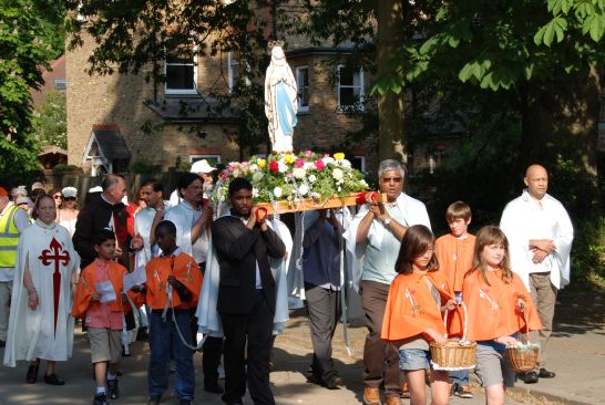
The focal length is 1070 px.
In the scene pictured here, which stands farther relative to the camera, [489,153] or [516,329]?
[489,153]

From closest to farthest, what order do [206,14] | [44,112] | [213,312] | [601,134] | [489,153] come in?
[213,312] < [206,14] < [489,153] < [601,134] < [44,112]

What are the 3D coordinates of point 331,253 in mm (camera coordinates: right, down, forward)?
(278, 488, 10120)

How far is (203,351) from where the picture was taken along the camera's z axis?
32.7 ft

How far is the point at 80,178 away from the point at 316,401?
85.4ft

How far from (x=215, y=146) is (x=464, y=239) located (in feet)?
88.1

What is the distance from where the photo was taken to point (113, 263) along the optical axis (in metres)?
10.1

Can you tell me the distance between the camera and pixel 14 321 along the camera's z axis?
10.6 metres

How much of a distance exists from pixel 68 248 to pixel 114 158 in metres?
27.9

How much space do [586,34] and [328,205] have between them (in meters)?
2.93

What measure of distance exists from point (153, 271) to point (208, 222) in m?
0.71

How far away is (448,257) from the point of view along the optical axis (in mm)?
9912

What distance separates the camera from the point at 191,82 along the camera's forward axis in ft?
120

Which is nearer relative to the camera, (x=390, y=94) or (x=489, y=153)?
(x=390, y=94)

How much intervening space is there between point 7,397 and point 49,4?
11.5 meters

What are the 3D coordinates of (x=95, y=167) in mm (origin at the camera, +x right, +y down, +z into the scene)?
(-7626, -1289, 39259)

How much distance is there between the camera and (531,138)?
18.4 metres

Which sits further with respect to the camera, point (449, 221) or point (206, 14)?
point (206, 14)

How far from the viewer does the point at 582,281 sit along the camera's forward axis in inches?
694

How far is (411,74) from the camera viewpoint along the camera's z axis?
11.9 m

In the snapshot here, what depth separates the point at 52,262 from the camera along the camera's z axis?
35.0 feet

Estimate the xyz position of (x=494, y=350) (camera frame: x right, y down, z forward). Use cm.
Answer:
(127, 98, 709)

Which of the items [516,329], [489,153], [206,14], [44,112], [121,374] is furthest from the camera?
[44,112]
